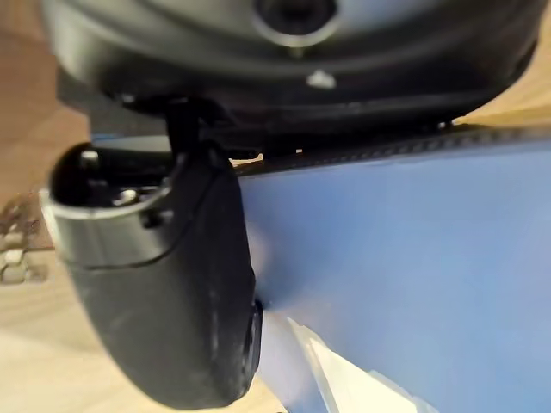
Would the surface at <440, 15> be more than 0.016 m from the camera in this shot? yes
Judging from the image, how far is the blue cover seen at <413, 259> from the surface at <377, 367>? about 0.039 m
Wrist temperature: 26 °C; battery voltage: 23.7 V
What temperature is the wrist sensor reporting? The wrist temperature is 26 °C.
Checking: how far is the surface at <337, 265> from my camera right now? about 0.063 m
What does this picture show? It shows a close-up of black gripper parts next to a flat blue object, with a blurry tan background.
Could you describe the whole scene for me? A black gripper, seen close up, fills the top and left of the view. Beside it is a large, smooth blue surface with a dark edge along its top and a whitish piece near the bottom. The background is a blurry light brown, with something metallic at the left edge.
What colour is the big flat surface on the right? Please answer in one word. Blue
